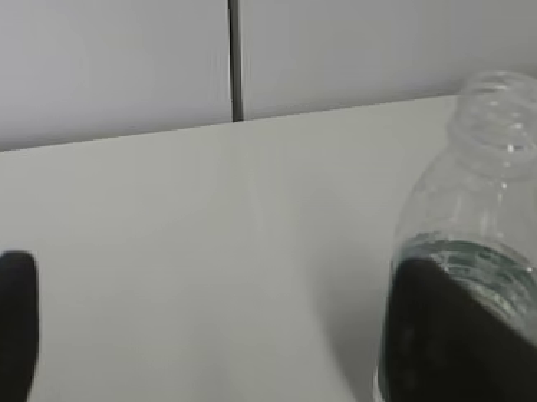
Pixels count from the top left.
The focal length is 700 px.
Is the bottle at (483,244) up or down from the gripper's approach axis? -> down
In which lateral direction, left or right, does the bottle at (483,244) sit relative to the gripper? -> right
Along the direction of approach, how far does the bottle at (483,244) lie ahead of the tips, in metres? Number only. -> 0.111
